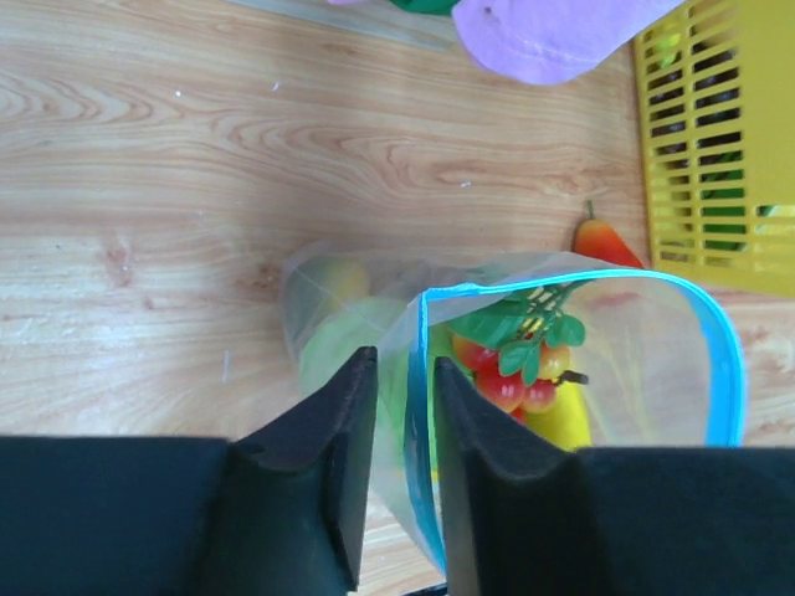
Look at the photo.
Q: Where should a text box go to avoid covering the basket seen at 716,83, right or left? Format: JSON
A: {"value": "left"}
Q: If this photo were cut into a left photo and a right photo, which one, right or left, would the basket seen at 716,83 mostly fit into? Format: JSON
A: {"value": "right"}
